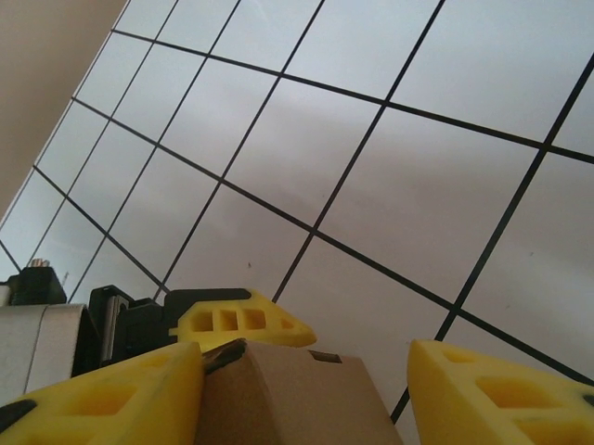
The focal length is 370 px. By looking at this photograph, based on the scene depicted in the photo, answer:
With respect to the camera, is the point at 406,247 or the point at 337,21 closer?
the point at 406,247

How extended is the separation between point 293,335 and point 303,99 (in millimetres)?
189

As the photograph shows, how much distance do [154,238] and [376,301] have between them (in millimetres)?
205

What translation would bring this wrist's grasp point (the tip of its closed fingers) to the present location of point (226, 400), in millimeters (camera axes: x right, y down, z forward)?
(-18, 7, -7)

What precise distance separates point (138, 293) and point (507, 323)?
275mm

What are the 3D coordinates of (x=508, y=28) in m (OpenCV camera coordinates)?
(0.130, -0.122, 0.223)

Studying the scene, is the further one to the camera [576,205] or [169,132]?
[169,132]

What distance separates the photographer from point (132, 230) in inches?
13.37

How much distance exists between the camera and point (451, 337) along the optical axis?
0.633 ft

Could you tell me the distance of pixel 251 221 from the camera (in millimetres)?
276

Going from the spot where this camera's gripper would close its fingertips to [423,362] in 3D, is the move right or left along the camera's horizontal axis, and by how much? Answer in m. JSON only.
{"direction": "right", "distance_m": 0.027}

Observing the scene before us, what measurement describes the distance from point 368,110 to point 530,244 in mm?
132

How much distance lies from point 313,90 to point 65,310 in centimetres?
22.7

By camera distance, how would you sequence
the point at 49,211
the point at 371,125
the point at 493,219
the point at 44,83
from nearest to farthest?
1. the point at 493,219
2. the point at 371,125
3. the point at 49,211
4. the point at 44,83

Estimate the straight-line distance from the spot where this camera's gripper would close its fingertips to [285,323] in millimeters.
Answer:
80

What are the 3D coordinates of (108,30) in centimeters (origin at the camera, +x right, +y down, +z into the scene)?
(-24.4, -25.4, 47.0)

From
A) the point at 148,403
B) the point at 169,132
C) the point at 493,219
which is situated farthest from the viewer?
the point at 169,132

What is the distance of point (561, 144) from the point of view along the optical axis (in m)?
0.193

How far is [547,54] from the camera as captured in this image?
208mm

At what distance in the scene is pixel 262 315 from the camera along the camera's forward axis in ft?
0.568

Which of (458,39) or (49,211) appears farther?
(49,211)

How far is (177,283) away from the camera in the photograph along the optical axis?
0.295 meters

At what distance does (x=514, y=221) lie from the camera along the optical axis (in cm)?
19.3

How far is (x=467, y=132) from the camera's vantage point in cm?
21.8

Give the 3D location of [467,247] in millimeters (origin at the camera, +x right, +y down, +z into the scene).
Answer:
(94, 12, 201)

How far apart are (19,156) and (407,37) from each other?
0.503 meters

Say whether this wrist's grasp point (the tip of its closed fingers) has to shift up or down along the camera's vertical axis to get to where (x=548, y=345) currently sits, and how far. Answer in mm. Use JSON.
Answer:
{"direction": "down", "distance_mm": 22}
